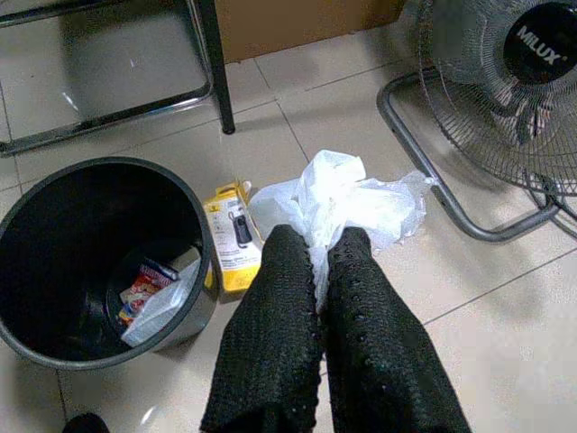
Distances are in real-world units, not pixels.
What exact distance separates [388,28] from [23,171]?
37.59 inches

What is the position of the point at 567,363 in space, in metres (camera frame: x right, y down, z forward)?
(0.538, 0.287, 0.694)

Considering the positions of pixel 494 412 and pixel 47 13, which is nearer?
pixel 494 412

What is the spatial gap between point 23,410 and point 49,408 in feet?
0.13

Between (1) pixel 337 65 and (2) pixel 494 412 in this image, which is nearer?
(2) pixel 494 412

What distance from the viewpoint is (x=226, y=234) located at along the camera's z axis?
0.71 meters

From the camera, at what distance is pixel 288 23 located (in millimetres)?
864

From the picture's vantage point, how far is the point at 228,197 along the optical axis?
2.456 ft

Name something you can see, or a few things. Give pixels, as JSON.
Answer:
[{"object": "crumpled white plastic bag", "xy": [348, 204]}]

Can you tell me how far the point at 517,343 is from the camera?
0.70 metres

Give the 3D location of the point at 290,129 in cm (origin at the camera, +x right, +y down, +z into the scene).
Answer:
(0.9, -19.5, 84.7)

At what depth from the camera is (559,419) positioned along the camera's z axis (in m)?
0.66

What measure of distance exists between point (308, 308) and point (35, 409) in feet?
2.53

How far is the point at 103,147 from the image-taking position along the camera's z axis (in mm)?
809

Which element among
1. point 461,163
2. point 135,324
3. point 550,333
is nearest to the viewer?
point 135,324

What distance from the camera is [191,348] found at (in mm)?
662

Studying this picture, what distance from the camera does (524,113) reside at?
0.58 m

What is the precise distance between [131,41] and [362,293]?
3.457 feet
